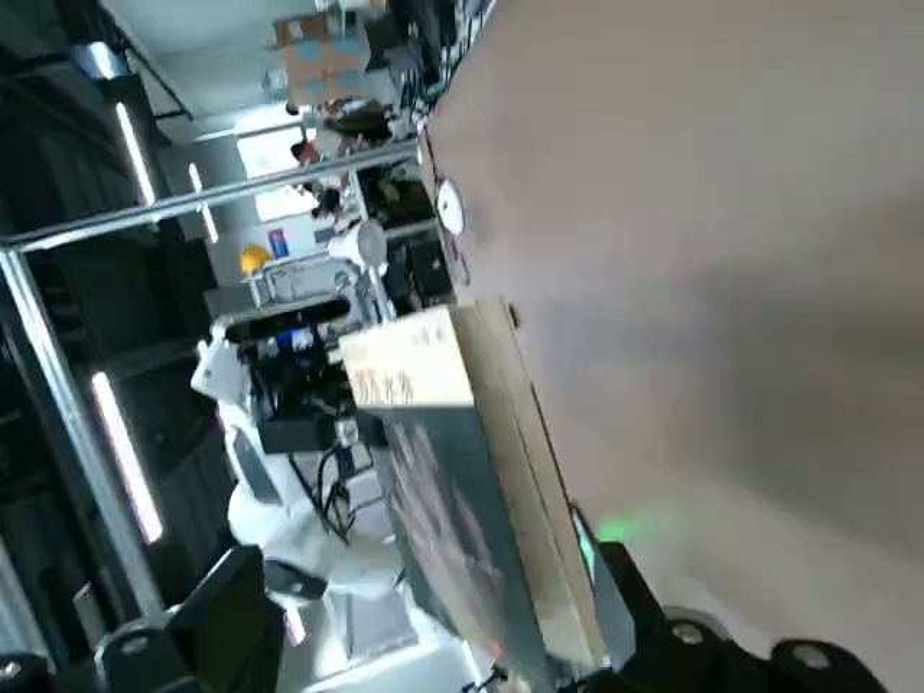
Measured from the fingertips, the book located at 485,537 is 0.131 metres away.
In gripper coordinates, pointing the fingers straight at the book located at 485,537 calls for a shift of 0.019 metres to the right and 0.054 metres down.
